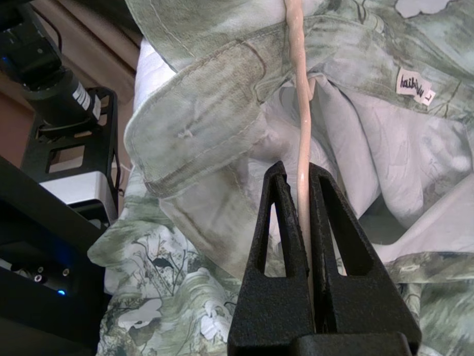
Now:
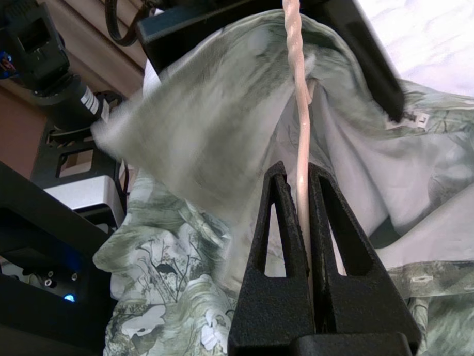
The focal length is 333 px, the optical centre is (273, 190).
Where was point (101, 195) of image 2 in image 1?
[94, 191]
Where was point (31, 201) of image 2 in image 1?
[27, 194]
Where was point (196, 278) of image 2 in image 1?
[194, 271]
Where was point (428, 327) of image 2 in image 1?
[420, 315]
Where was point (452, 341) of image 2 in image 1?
[440, 327]
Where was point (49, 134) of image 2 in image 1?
[39, 129]
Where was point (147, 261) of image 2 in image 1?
[143, 256]
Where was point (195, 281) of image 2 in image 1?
[193, 274]
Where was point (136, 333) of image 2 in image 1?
[133, 325]
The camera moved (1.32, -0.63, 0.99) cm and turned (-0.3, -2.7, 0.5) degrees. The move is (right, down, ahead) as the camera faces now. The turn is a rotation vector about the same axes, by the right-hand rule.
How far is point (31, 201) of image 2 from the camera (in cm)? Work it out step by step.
Match in image 1: (27, 194)
Lens distortion: small
Corrected for the turn = (27, 194) rotated by (0.3, 2.7, -0.5) degrees = (51, 194)
Parallax in x = 51 − 31 = 20 px
Pixels from centre = 51 − 273 = -222 px
Depth = (focal length × move right − pixels from centre × move ahead) ÷ parallax = (333 × 1.32 − (-222) × 0.99) ÷ 20 = (439.56 − (-219.78)) ÷ 20 = 659.34 ÷ 20 = 33.0 cm
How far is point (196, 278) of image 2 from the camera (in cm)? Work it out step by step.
Match in image 1: (194, 271)
Lens distortion: small
Corrected for the turn = (194, 271) rotated by (0.3, 2.7, -0.5) degrees = (211, 269)
Parallax in x = 211 − 196 = 15 px
Pixels from centre = 211 − 273 = -62 px
Depth = (focal length × move right − pixels from centre × move ahead) ÷ parallax = (333 × 1.32 − (-62) × 0.99) ÷ 15 = (439.56 − (-61.38)) ÷ 15 = 500.94 ÷ 15 = 33.4 cm
